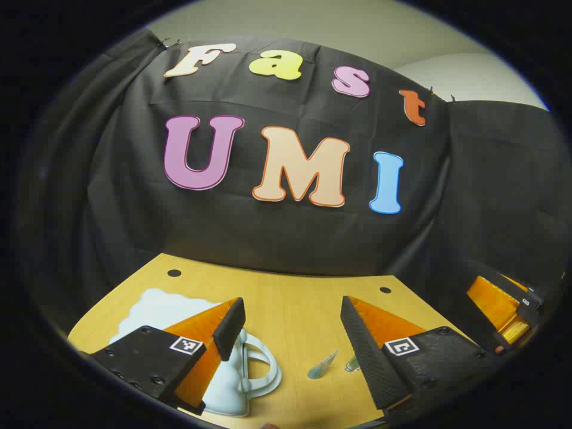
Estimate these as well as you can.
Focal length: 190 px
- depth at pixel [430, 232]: 68.5 cm
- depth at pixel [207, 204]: 59.1 cm
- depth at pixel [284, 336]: 37.0 cm
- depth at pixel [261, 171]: 56.9 cm
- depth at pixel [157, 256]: 65.1 cm
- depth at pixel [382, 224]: 66.2 cm
